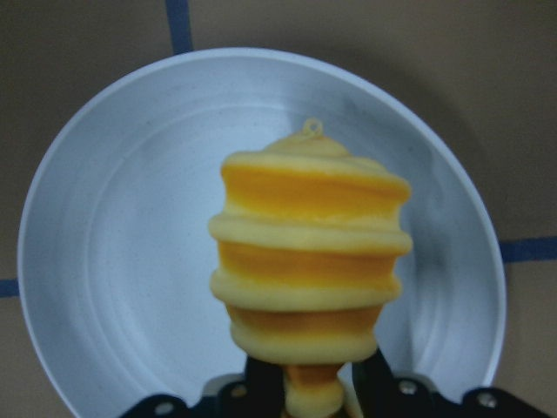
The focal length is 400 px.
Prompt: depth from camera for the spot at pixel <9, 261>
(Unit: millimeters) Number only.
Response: 213

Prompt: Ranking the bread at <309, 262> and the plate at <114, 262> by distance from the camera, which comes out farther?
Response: plate

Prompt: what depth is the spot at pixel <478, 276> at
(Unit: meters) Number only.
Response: 0.156

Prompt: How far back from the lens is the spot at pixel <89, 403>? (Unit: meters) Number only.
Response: 0.190

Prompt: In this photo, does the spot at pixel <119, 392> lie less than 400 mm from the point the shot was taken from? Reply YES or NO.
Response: YES.

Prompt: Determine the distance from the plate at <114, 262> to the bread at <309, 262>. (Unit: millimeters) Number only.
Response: 125

